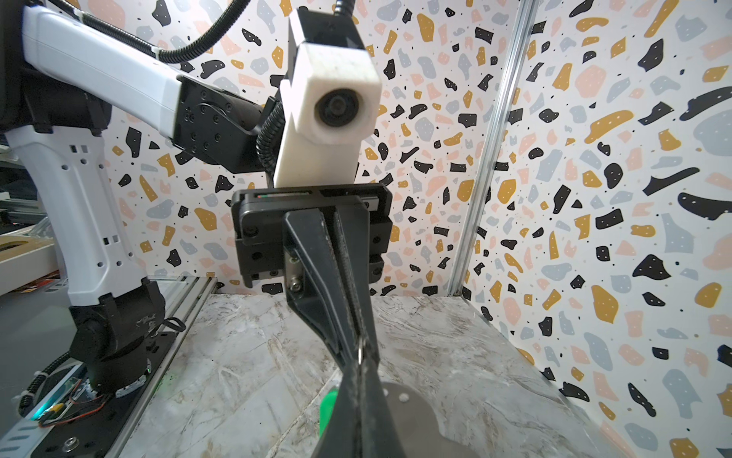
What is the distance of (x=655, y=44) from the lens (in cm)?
43.1

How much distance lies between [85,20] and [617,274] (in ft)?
2.584

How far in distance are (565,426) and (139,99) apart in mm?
724

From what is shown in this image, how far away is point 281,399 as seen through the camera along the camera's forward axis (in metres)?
0.402

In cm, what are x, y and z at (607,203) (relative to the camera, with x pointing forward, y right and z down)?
(47.9, 46.4, -4.0)

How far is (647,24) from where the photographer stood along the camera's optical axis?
1.450 feet

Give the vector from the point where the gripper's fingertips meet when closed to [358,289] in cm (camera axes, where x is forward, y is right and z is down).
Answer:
(3.0, 0.0, -2.2)

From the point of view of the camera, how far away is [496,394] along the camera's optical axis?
1.560 ft

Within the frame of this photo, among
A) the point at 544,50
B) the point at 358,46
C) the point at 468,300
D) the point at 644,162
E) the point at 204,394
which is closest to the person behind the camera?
the point at 358,46

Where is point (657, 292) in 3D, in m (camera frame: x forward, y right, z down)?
(0.407, 0.473, 0.098)

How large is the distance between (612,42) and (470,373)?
65.8 cm

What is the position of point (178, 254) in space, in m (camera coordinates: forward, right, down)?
(0.660, -0.465, 0.068)

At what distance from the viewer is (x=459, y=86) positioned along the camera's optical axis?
69.4 cm

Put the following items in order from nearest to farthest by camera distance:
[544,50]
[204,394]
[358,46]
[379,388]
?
[379,388]
[358,46]
[204,394]
[544,50]

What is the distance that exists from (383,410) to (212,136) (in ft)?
0.749

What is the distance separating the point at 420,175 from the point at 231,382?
0.627m

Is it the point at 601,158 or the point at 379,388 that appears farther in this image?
the point at 601,158

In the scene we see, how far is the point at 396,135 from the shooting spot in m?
0.700

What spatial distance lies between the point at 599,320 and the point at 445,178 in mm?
452

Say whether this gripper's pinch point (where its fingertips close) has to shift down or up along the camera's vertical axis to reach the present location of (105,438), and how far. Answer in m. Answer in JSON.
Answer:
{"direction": "down", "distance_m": 0.194}

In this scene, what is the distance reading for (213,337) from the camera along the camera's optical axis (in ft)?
1.630

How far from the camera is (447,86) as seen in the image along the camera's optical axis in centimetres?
68.9

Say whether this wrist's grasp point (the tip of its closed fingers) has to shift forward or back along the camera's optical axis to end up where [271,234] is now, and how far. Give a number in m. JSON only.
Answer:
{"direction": "forward", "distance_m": 0.050}

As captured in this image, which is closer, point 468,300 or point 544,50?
point 544,50

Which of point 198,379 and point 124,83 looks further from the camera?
point 198,379

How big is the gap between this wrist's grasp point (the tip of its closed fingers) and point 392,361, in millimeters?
470

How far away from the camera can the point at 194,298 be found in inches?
23.52
